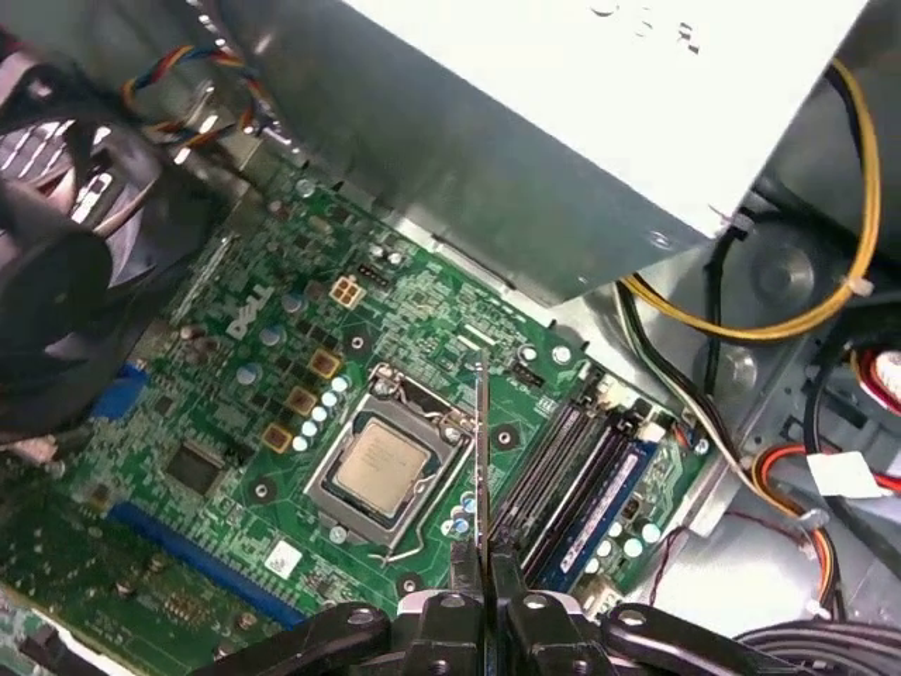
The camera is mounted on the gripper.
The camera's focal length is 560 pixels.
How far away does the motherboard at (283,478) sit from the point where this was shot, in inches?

That's 9.4 in.

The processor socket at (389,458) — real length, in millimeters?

Around 69 mm long.

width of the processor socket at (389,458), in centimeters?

4.6 cm wide.

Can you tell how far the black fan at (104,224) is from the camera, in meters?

0.156 m or so.

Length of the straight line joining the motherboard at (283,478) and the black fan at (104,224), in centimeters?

Roughly 12.6 cm in a straight line.

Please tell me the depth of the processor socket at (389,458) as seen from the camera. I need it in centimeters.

Roughly 23.3 cm from the viewpoint.

